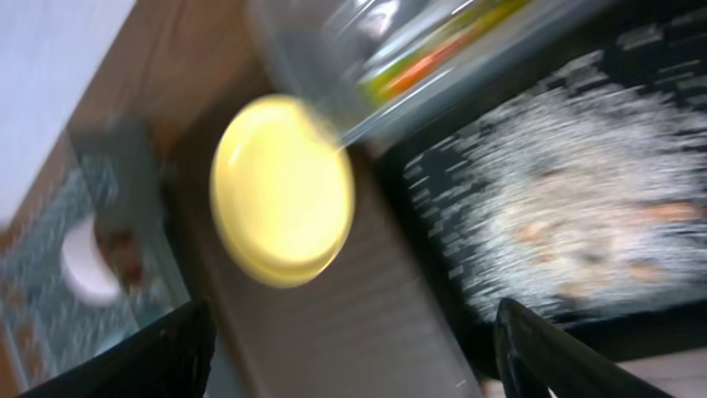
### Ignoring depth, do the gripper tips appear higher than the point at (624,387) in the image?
yes

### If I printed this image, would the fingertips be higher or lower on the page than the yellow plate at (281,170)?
lower

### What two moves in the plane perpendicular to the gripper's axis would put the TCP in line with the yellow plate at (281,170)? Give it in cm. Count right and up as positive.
[-7, -6]

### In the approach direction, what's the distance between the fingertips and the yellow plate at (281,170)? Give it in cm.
28

